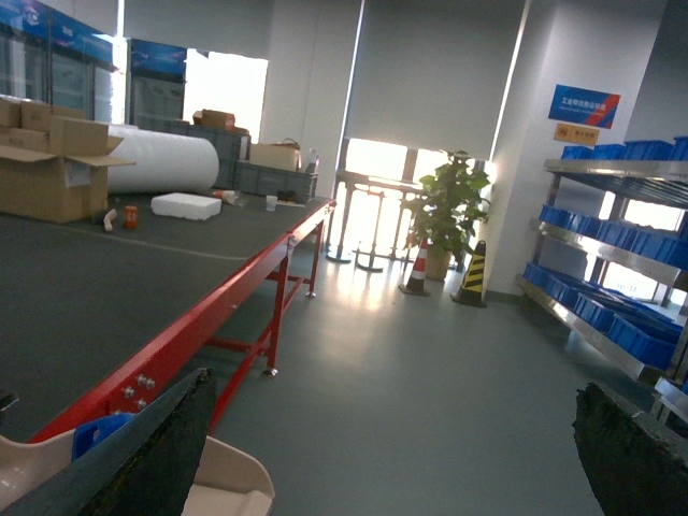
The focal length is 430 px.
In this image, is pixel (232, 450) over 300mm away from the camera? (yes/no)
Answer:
Yes.
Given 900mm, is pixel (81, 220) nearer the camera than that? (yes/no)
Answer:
No.
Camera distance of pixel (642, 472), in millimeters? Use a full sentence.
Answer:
In this image, the depth of pixel (642, 472) is roughly 77mm.
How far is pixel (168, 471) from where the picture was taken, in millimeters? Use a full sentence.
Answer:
The distance between the lens and pixel (168, 471) is 79mm.
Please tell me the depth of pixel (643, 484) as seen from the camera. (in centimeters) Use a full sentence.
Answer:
From where the picture was taken, pixel (643, 484) is about 7.6cm away.
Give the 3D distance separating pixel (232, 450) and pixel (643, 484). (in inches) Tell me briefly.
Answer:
Straight-line distance, pixel (232, 450) to pixel (643, 484): 14.5in.
